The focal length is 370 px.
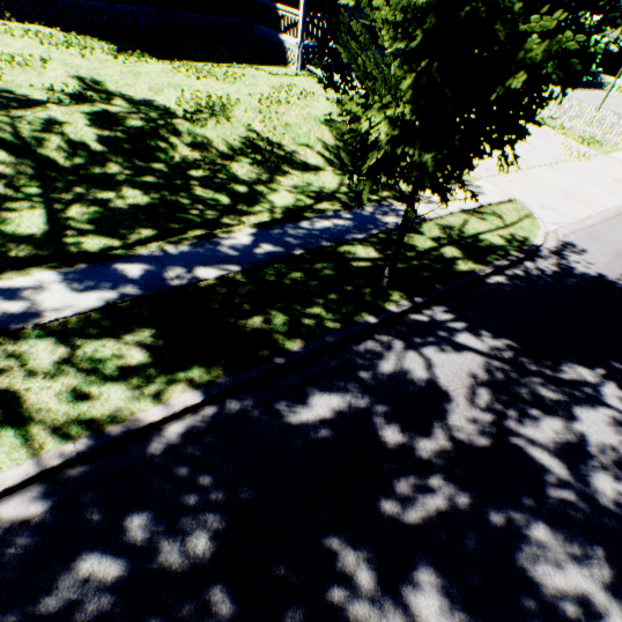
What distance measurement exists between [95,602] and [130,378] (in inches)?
88.4

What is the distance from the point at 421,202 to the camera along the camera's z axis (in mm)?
9690

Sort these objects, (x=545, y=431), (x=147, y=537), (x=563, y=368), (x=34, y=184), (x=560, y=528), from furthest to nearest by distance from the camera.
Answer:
(x=34, y=184)
(x=563, y=368)
(x=545, y=431)
(x=560, y=528)
(x=147, y=537)

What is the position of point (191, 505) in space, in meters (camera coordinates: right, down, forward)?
(-1.18, 1.95, 3.70)

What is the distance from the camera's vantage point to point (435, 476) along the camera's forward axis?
4.18 meters

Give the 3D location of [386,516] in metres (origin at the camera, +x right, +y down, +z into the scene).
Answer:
(0.81, 2.18, 3.80)

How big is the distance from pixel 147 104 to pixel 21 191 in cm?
472

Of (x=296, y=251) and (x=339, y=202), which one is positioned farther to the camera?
(x=339, y=202)

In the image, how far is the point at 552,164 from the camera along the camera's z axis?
14.5 metres

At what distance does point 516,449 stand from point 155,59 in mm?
16076

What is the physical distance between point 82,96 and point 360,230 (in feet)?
27.0

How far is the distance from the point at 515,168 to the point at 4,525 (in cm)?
1595

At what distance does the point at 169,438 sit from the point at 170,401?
1.42 feet

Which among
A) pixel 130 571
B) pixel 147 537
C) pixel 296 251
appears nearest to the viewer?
pixel 130 571

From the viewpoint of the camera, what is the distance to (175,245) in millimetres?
6810

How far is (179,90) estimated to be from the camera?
1168 centimetres

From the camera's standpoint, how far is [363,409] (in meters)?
4.78

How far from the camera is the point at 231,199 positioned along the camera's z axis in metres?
8.58

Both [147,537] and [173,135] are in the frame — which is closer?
[147,537]

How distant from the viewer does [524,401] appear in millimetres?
5186

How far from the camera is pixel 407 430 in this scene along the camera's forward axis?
461 cm

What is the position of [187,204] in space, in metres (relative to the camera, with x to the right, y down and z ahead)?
(-2.59, -2.26, 8.15)

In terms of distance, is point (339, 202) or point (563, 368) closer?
point (563, 368)
